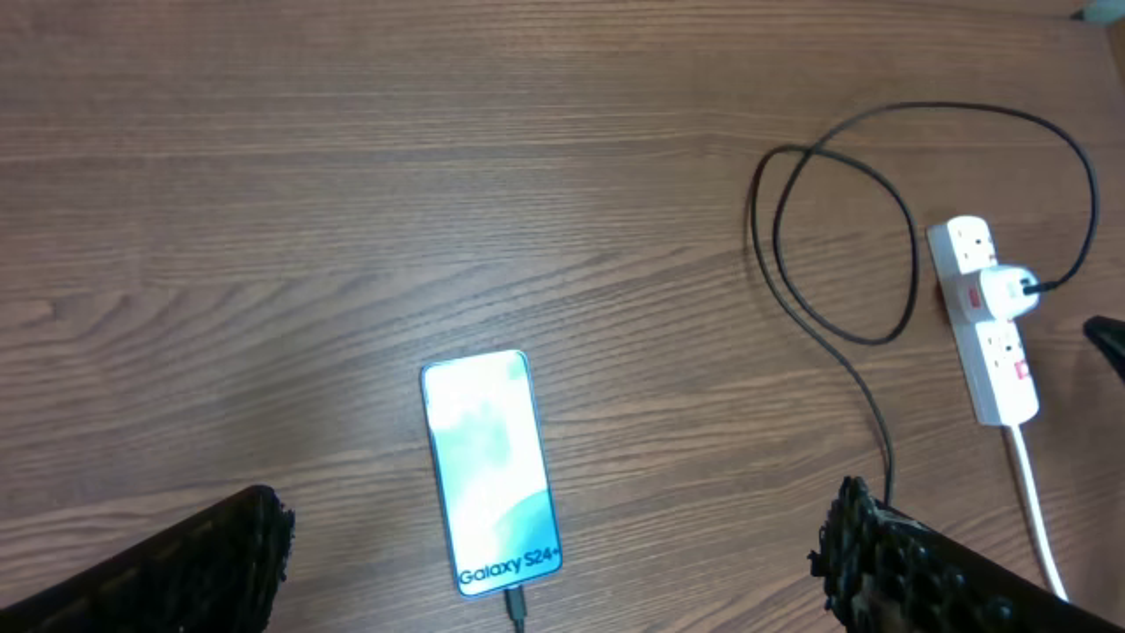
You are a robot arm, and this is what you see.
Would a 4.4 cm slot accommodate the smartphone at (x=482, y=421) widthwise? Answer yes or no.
no
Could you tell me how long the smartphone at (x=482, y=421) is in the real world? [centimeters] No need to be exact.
About 16 cm, I think.
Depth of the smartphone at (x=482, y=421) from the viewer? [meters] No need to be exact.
I'd estimate 0.40 m.
